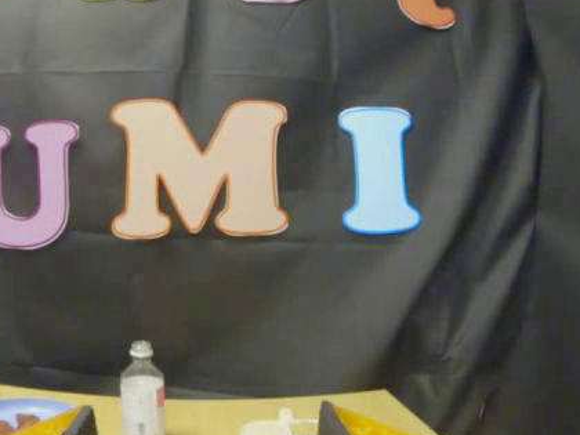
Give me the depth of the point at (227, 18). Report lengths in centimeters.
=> 88.5 centimeters
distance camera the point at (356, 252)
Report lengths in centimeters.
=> 86.9 centimeters
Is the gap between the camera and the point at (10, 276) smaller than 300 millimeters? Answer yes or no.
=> no
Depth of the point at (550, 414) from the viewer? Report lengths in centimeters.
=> 72.9 centimeters
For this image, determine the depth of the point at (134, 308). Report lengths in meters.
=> 0.831 meters
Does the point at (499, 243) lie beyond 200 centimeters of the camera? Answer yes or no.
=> no
